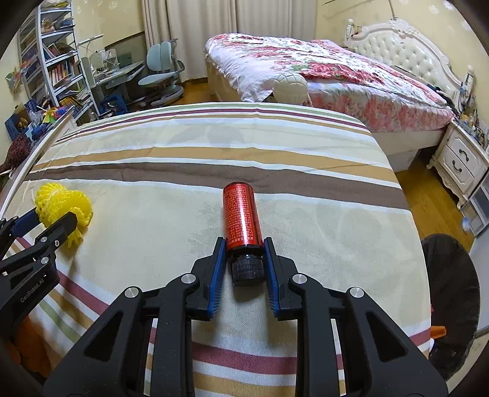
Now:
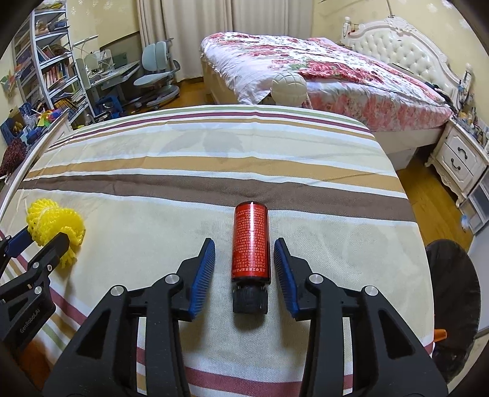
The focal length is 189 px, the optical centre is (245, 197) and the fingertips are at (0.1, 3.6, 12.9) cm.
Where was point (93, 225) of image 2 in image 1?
[101, 209]
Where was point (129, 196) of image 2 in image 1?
[137, 182]
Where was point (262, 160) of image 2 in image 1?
[262, 150]
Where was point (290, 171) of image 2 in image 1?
[288, 160]
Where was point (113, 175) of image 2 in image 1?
[122, 163]
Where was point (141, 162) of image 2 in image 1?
[149, 152]
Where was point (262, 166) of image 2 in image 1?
[262, 156]
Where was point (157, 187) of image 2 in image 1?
[164, 173]
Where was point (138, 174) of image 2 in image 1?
[146, 162]
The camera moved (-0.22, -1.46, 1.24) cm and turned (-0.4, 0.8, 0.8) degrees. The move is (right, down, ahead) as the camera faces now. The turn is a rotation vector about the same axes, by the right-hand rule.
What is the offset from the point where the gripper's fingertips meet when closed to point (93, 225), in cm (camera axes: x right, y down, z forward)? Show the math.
In image 1: (101, 209)
Lens distortion: too large to triangulate
Estimated depth ≈ 13.7 cm
Right of the camera ≈ -14.6 cm
Down from the camera ≈ 2.7 cm
From the fingertips = (right, down, depth) - fingertips = (-14.6, 2.7, 13.7) - (0.1, 3.6, 12.9) = (-14.7, -0.9, 0.8) cm
Between the fingers? no
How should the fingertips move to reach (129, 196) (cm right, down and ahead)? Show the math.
In image 1: (137, 182)
Lens distortion: too large to triangulate
Estimated depth ≈ 15.8 cm
Right of the camera ≈ -11.2 cm
Down from the camera ≈ -0.1 cm
From the fingertips = (right, down, depth) - fingertips = (-11.2, -0.1, 15.8) - (0.1, 3.6, 12.9) = (-11.3, -3.7, 2.9) cm
Between the fingers? no
